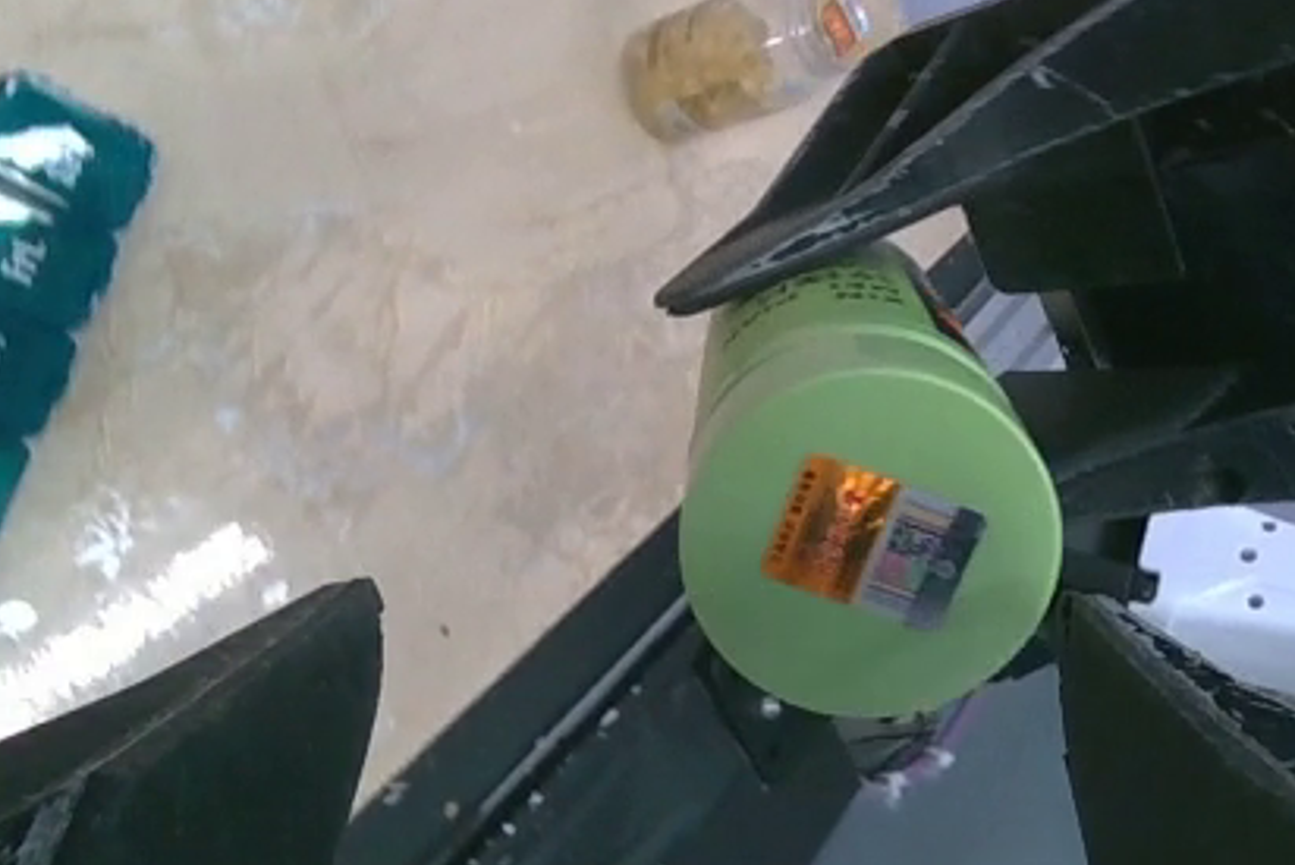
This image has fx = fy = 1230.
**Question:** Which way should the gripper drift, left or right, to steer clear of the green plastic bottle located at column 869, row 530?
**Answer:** left

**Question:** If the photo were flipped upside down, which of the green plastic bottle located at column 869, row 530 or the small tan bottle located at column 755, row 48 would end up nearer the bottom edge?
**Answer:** the small tan bottle

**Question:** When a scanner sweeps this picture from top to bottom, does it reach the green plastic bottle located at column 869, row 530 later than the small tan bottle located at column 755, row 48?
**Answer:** yes

